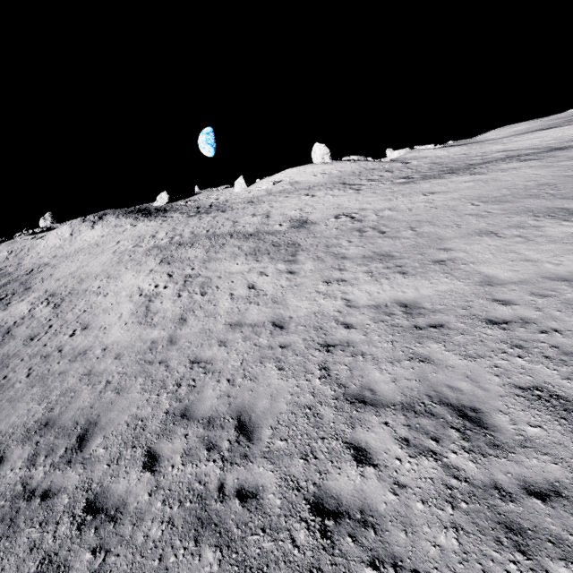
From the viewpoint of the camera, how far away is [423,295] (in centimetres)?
896

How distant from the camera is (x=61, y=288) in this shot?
21.1m

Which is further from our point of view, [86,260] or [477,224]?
[86,260]

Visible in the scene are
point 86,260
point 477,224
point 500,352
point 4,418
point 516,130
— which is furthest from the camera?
point 516,130

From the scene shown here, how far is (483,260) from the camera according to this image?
9.81m

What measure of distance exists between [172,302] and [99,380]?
5463mm

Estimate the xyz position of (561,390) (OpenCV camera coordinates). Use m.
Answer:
(4.72, 1.79, 4.91)

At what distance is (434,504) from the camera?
3867 millimetres

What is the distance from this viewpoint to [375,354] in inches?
277

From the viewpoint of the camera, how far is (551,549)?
318cm

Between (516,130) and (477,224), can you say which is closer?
(477,224)

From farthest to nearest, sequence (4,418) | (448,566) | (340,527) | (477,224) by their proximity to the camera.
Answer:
(477,224) > (4,418) > (340,527) > (448,566)

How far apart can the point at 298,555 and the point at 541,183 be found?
64.2 ft

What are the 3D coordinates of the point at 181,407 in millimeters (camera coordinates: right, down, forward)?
(-2569, 2962, 6996)

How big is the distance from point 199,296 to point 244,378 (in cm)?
732

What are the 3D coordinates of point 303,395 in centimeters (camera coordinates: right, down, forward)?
(39, 242, 637)

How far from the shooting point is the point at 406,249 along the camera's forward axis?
40.4ft

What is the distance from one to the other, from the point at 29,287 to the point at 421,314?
2876cm

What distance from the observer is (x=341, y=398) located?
6000 millimetres

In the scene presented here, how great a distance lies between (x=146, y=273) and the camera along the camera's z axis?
64.7 ft

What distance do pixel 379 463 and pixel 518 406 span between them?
261cm

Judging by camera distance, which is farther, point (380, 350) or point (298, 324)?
point (298, 324)

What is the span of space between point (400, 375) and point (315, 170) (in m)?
38.6
